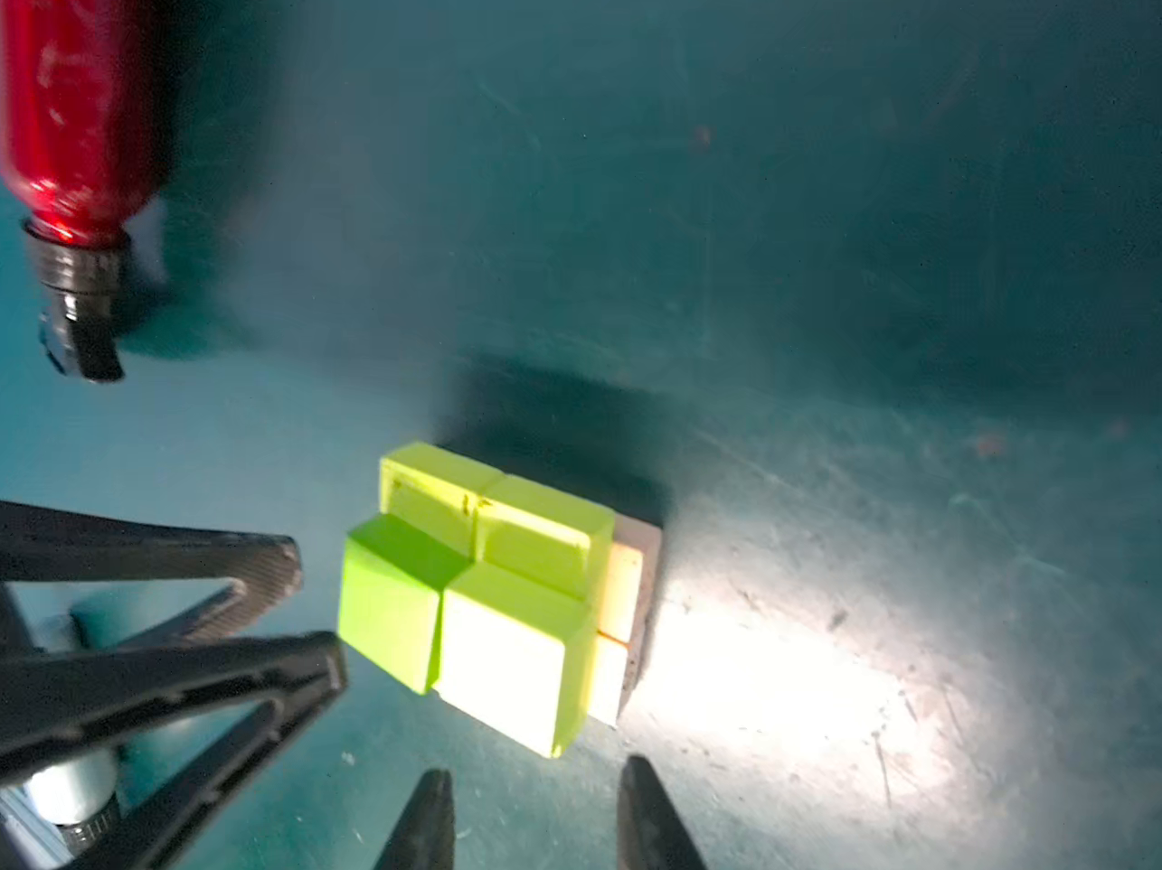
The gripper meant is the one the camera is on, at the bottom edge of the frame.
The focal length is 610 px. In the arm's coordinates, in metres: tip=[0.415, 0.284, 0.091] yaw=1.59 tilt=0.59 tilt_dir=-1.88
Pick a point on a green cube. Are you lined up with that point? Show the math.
Green cube: pixel (402, 567)
Spot straight below the gripper: (669, 587)
Error right in the image ≈ -0.050 m
Error up in the image ≈ 0.011 m
Image right, in the arm's axes = (cos(yaw), sin(yaw)) = (cos(1.59), sin(1.59)) = (-0.019, 1.000)
Image up, in the arm's axes = (-sin(yaw), cos(yaw)) = (-1.000, -0.019)
Move = error right × image right + error up × image up = -0.050 × (-0.019, 1.000) + 0.011 × (-1.000, -0.019) = (-0.010, -0.050) m
New position = tip + move = (0.415, 0.284) + (-0.010, -0.050) = (0.405, 0.234) m
Distance to move = √((-0.010)² + (-0.050)²) = 0.051 m
Lined up (within 0.02 m)? 0.051 ≥ 0.02, so no
